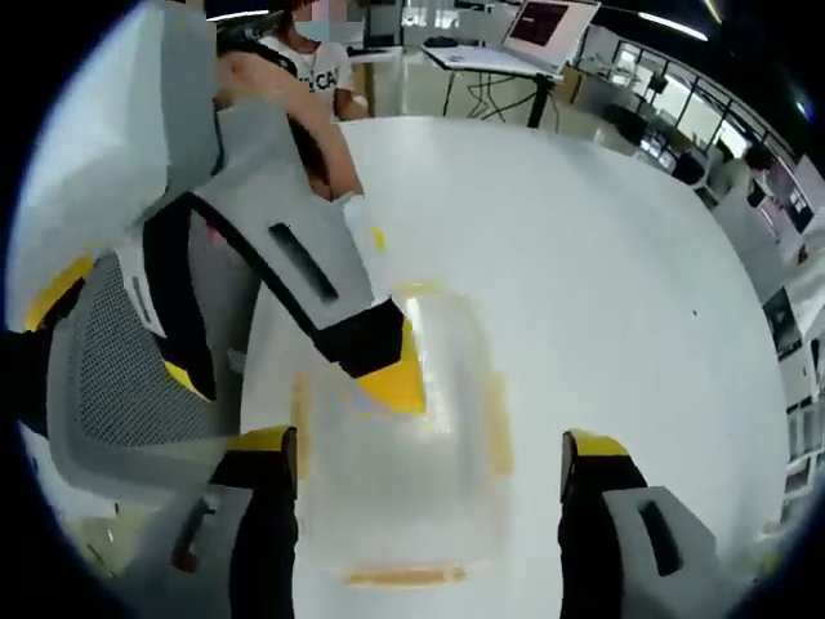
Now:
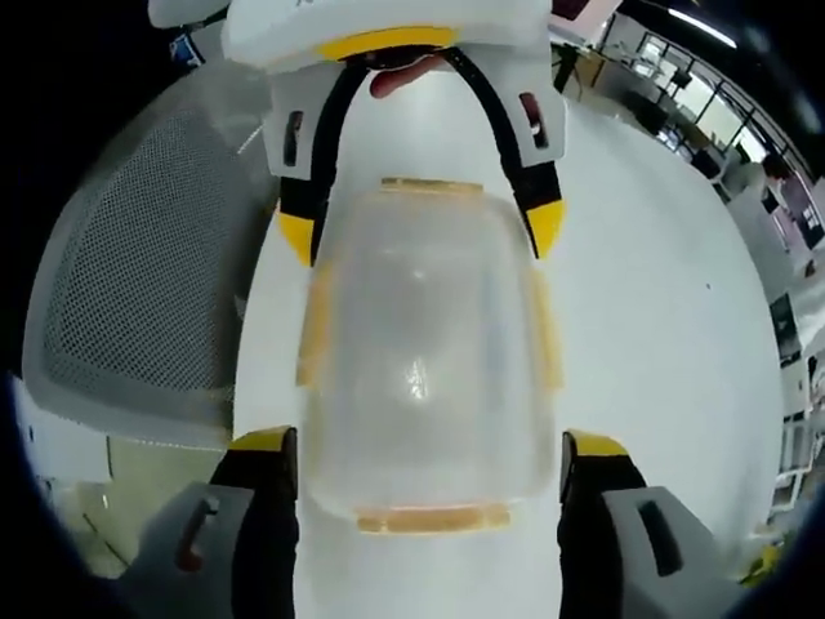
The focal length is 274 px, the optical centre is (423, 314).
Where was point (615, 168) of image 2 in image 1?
[594, 200]
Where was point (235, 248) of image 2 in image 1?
[227, 311]
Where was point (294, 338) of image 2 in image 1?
[285, 400]
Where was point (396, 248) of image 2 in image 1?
hidden
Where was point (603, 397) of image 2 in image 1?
hidden
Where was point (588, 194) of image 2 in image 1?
[563, 235]
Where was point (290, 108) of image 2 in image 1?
moved
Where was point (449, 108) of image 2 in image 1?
[425, 155]
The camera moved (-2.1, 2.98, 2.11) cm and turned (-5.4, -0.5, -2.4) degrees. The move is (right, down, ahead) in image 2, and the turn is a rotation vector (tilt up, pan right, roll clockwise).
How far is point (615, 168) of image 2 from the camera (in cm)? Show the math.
Same point in image 1: (594, 200)
Lens distortion: too large to triangulate
Depth ≈ 31.8 cm
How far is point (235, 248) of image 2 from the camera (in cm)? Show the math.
Same point in image 1: (227, 311)
Lens distortion: too large to triangulate
Depth ≈ 21.3 cm
